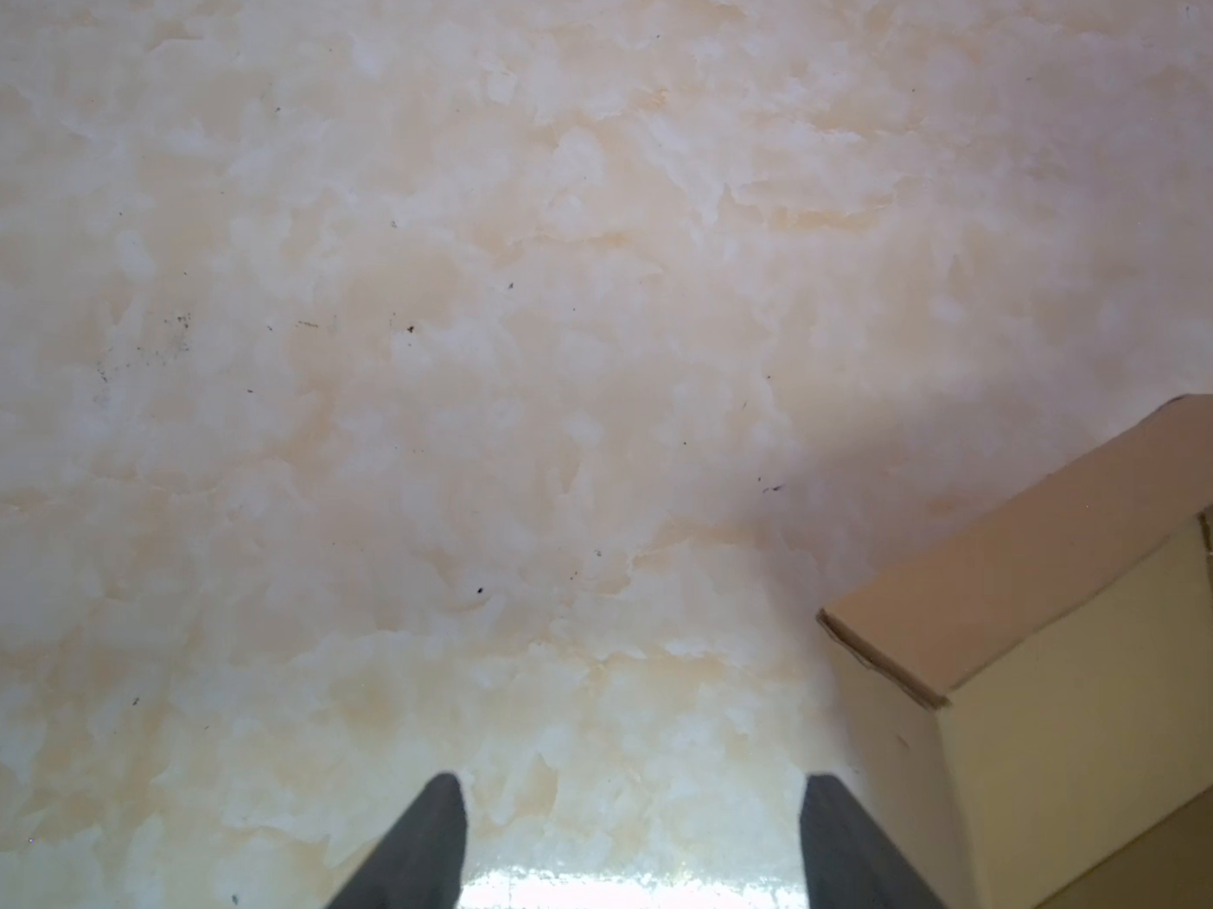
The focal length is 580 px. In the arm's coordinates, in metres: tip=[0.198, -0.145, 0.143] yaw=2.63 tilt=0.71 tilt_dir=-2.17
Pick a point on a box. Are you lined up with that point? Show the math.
Box: at (1150, 739)
Where the gripper would land, going straight down: (608, 699)
Gap right in the image ≈ 0.206 m
Gap up in the image ≈ -0.013 m
Image right, in the arm's axes = (cos(yaw), sin(yaw)) = (cos(2.63), sin(2.63)) = (-0.872, 0.490)
Image up, in the arm's axes = (-sin(yaw), cos(yaw)) = (-0.490, -0.872)
Move = gap right × image right + gap up × image up = 0.206 × (-0.872, 0.490) + (-0.013) × (-0.490, -0.872) = (-0.173, 0.112) m
Goal = tip + move = (0.198, -0.145) + (-0.173, 0.112) = (0.025, -0.033) m
Length of the move = √((-0.173)² + 0.112²) = 0.206 m
Lined up (within 0.02 m)? 0.206 ≥ 0.02, so no
